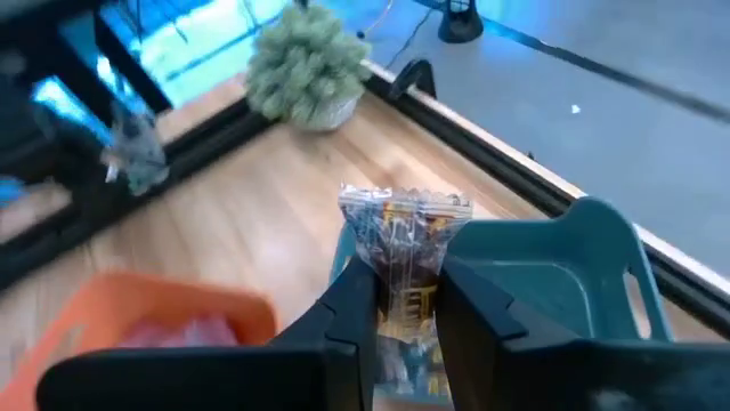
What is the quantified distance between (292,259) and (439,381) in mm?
186

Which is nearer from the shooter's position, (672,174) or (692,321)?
(692,321)

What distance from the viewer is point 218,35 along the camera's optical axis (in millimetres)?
2563

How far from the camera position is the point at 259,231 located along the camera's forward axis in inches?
16.13

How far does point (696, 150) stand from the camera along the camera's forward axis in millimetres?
1338

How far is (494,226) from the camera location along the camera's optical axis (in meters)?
0.301

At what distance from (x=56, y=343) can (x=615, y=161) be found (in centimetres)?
161.2

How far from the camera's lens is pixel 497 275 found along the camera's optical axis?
0.317 m

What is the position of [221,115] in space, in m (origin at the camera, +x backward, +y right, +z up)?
(-0.521, -0.213, 0.127)

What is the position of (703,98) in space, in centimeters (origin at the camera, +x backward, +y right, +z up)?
(-146.9, 131.8, 42.8)

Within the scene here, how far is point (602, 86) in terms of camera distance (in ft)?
5.323

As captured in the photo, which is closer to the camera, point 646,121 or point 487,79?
point 646,121

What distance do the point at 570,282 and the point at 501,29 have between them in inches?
82.32

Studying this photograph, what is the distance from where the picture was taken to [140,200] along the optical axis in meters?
0.472

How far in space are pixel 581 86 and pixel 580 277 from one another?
65.46 inches

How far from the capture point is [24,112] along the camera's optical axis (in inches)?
13.81

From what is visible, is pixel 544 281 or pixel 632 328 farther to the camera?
pixel 544 281

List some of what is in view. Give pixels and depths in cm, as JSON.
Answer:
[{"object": "brown candy packet", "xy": [402, 257], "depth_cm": 8.9}]
